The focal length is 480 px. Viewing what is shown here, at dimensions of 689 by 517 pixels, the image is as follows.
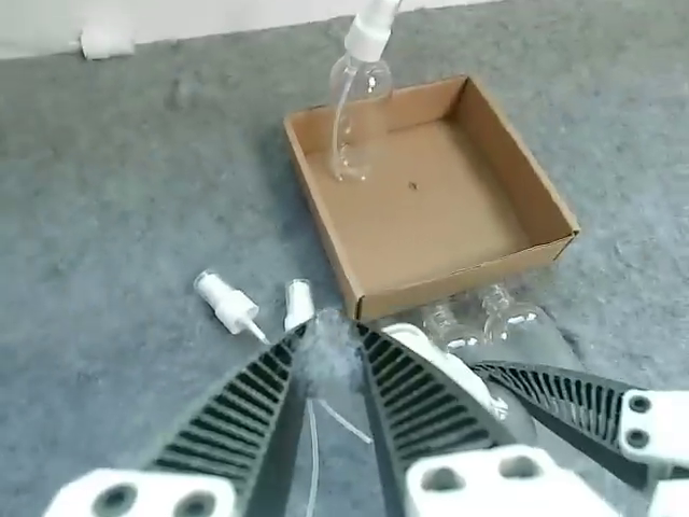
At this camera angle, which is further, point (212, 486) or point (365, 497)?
point (365, 497)

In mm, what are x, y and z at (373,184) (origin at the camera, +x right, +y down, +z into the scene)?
(22, -56, 373)

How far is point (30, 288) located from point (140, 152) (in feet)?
0.419

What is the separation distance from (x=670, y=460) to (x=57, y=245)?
36.2cm

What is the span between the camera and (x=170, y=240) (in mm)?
346

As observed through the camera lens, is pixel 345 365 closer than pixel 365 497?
Yes

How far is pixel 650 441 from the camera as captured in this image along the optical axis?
0.436ft

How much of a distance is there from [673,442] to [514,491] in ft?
0.278

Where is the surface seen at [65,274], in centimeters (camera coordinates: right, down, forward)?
(-18.9, 1.1, 33.1)

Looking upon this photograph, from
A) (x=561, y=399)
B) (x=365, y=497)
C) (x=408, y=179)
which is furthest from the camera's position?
(x=408, y=179)

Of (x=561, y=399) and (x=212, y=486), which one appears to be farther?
(x=561, y=399)

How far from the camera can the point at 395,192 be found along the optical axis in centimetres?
37.0

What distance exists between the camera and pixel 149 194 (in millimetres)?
364

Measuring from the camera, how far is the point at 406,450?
8.6 centimetres

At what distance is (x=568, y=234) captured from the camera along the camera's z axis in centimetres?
31.4

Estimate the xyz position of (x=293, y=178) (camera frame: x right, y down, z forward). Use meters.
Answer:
(-0.039, -0.061, 0.375)

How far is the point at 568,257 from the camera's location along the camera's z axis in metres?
0.348

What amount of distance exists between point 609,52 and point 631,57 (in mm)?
20

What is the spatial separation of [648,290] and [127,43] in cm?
46.3

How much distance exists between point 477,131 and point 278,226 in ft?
0.564

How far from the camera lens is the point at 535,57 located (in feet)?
1.473

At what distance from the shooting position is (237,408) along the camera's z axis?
3.86 inches

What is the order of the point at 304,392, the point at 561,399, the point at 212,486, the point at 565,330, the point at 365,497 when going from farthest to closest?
the point at 565,330 → the point at 365,497 → the point at 561,399 → the point at 304,392 → the point at 212,486
